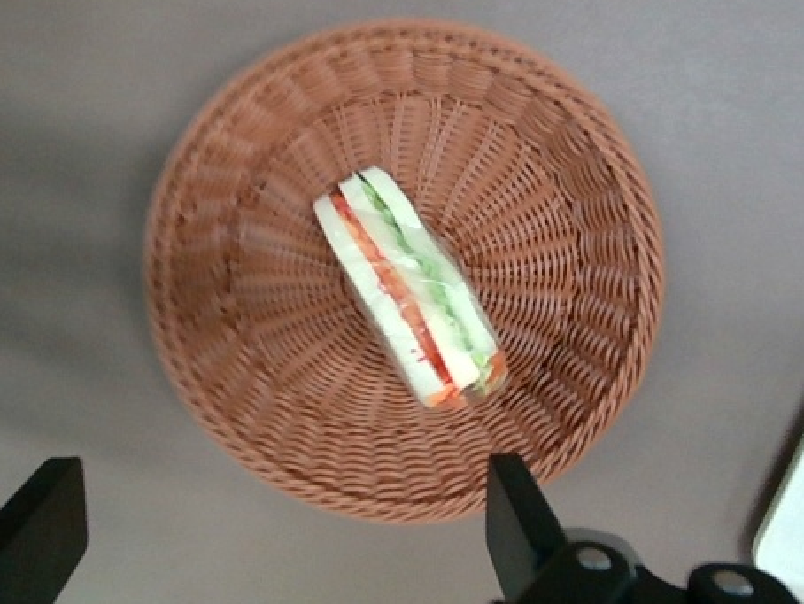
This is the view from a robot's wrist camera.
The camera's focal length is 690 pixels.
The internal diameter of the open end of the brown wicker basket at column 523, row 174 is 27.5cm.
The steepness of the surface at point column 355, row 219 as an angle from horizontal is 49 degrees.
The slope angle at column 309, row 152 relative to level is 3 degrees.
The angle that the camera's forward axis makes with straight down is 18 degrees.
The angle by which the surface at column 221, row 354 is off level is 61 degrees.
